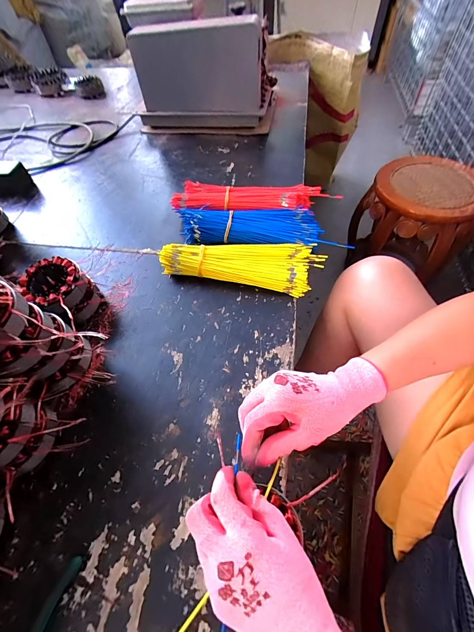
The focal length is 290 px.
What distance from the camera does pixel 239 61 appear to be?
0.715 metres

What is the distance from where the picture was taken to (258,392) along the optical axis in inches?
11.61

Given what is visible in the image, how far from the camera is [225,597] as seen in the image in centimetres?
21.1

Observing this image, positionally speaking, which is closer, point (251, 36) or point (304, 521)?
point (251, 36)

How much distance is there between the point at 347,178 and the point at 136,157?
46.75 inches

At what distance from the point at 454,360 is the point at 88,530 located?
0.444 meters

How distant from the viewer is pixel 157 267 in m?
0.508

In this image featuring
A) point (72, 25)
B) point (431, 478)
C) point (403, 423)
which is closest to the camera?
point (431, 478)

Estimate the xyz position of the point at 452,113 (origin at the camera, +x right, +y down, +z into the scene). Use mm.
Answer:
(801, -753, 1070)

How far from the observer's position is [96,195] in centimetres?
64.3

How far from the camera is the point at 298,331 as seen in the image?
1.057 meters

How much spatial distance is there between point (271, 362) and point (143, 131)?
0.759 meters

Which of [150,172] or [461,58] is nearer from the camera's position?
[150,172]

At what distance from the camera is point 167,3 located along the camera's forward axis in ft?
2.108

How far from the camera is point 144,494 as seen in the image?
12.89 inches

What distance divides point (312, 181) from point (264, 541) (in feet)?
4.733

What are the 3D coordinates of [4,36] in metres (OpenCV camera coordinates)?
(-1.060, -1.277, 1.318)

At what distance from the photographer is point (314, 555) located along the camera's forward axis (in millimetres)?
710

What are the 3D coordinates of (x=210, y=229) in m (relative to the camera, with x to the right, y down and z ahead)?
(-0.046, -0.151, 0.504)

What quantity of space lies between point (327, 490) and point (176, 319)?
67.3 cm

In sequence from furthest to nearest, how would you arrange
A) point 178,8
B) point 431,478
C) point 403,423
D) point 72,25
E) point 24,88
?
1. point 72,25
2. point 24,88
3. point 178,8
4. point 403,423
5. point 431,478

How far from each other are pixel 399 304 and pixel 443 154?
105.8 centimetres
